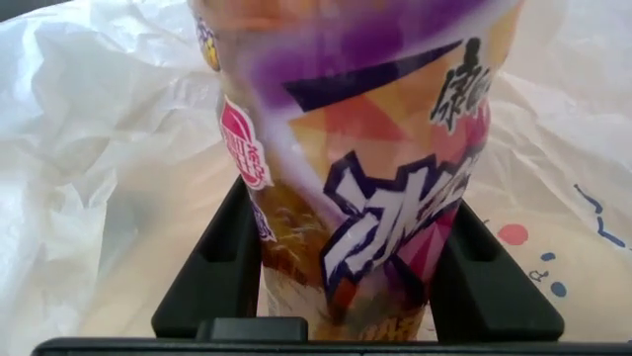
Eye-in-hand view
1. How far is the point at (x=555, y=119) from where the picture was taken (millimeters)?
Around 137 mm.
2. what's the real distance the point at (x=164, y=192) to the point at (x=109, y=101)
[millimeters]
Around 65 mm.
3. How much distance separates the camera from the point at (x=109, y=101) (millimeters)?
Around 128 mm.
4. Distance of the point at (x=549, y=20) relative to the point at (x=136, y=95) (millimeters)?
Around 160 mm.
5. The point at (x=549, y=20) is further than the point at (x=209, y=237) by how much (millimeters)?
Around 26 mm.
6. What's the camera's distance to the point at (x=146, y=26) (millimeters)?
Around 123 mm.
